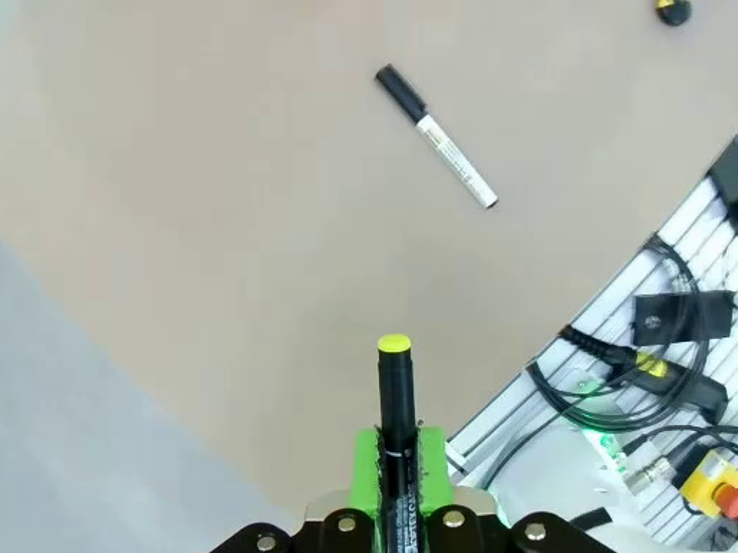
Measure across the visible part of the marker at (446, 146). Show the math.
True size ≈ 13.9 cm
Edges: (382, 68), (494, 204)
Size in the image = √((494 − 382)² + (204 − 68)²) = 176 px
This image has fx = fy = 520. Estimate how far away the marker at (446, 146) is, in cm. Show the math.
Distance from the camera = focal length × true size / size in the image = 520 × 13.9 / 176 = 41.1 cm
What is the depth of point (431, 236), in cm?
41.0
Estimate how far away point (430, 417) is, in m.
0.445
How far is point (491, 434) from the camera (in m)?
0.597
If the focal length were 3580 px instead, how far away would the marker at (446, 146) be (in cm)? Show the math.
Distance from the camera = focal length × true size / size in the image = 3580 × 13.9 / 176 = 282.7 cm
